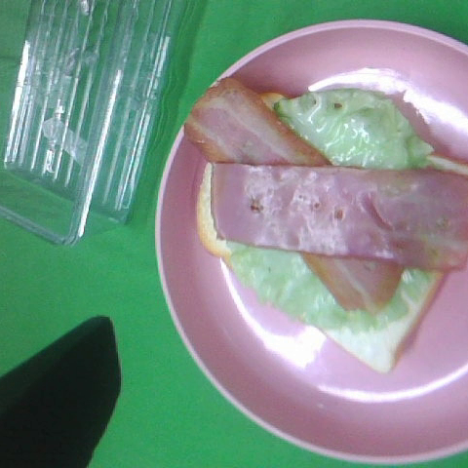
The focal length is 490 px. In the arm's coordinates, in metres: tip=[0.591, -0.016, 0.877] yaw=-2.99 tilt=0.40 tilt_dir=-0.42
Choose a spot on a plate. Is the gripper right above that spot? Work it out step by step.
Plate: at (433, 409)
Going straight down, the gripper lands at: (368, 251)
Error right in the image ≈ 0.031 m
Error up in the image ≈ -0.078 m
Image right, in the arm's axes = (cos(yaw), sin(yaw)) = (cos(-2.99), sin(-2.99)) = (-0.989, -0.151)
Image up, in the arm's axes = (-sin(yaw), cos(yaw)) = (0.151, -0.989)
Move = error right × image right + error up × image up = 0.031 × (-0.989, -0.151) + (-0.078) × (0.151, -0.989) = (-0.042, 0.072) m
Goal = tip + move = (0.591, -0.016) + (-0.042, 0.072) = (0.549, 0.056) m
Distance to move = √((-0.042)² + 0.072²) = 0.083 m
Lined up (within 0.02 m)? 0.083 ≥ 0.02, so no
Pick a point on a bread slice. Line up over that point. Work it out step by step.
Bread slice: at (378, 346)
Going straight down, the gripper lands at: (368, 251)
Error right in the image ≈ 0.005 m
Error up in the image ≈ -0.045 m
Image right, in the arm's axes = (cos(yaw), sin(yaw)) = (cos(-2.99), sin(-2.99)) = (-0.989, -0.151)
Image up, in the arm's axes = (-sin(yaw), cos(yaw)) = (0.151, -0.989)
Move = error right × image right + error up × image up = 0.005 × (-0.989, -0.151) + (-0.045) × (0.151, -0.989) = (-0.012, 0.044) m
Goal = tip + move = (0.591, -0.016) + (-0.012, 0.044) = (0.579, 0.028) m
Distance to move = √((-0.012)² + 0.044²) = 0.046 m
Lined up before the move (within 0.02 m)? 0.046 ≥ 0.02, so no
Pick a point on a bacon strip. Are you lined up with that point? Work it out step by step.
Bacon strip: at (231, 124)
Going straight down, the gripper lands at: (368, 251)
Error right in the image ≈ -0.071 m
Error up in the image ≈ 0.057 m
Image right, in the arm's axes = (cos(yaw), sin(yaw)) = (cos(-2.99), sin(-2.99)) = (-0.989, -0.151)
Image up, in the arm's axes = (-sin(yaw), cos(yaw)) = (0.151, -0.989)
Move = error right × image right + error up × image up = -0.071 × (-0.989, -0.151) + 0.057 × (0.151, -0.989) = (0.079, -0.046) m
Goal = tip + move = (0.591, -0.016) + (0.079, -0.046) = (0.670, -0.062) m
Distance to move = √(0.079² + (-0.046)²) = 0.091 m
Lined up (within 0.02 m)? 0.091 ≥ 0.02, so no
